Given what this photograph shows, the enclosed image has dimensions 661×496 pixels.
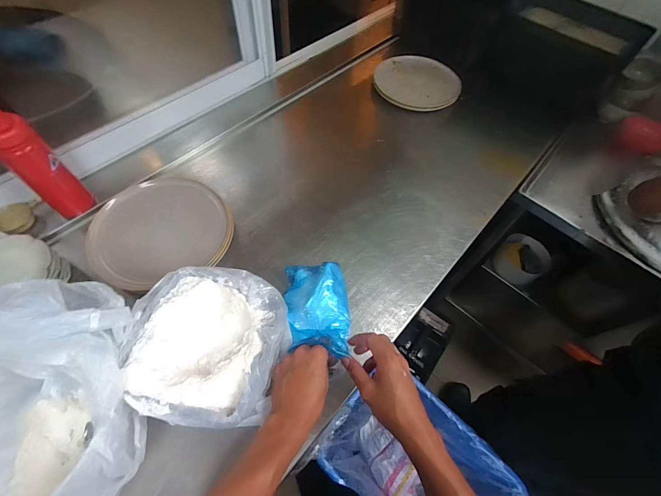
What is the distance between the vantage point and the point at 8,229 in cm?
62.4

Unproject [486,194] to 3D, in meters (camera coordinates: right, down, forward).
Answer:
(0.383, -0.131, 0.775)

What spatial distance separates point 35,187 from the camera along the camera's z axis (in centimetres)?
57.8

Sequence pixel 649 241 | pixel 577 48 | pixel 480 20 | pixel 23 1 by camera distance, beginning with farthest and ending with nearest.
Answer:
pixel 23 1 → pixel 480 20 → pixel 577 48 → pixel 649 241

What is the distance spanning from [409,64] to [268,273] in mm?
810

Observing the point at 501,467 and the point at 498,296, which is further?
the point at 498,296

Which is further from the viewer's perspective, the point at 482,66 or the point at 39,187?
the point at 482,66

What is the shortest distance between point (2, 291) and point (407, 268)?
2.056 feet

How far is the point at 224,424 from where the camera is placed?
402 mm

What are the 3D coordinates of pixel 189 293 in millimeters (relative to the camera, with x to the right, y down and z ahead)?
(-217, 70, 486)

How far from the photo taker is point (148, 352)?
435 millimetres

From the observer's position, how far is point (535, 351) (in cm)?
120.1

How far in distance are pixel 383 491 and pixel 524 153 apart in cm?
98.2

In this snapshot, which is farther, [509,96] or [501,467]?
[509,96]

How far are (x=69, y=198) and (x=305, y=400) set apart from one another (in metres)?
0.610

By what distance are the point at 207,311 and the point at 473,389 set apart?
4.037 feet

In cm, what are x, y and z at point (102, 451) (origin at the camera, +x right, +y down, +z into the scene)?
(-26.4, 23.5, 36.6)

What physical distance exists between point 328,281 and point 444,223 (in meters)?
0.317

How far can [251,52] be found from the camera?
85.7 centimetres

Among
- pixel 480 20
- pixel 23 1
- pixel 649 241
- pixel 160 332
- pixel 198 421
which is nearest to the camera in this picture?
pixel 198 421

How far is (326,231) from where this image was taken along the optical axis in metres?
0.711

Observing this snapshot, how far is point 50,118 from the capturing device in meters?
0.750

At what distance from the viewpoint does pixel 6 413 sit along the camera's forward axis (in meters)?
0.439
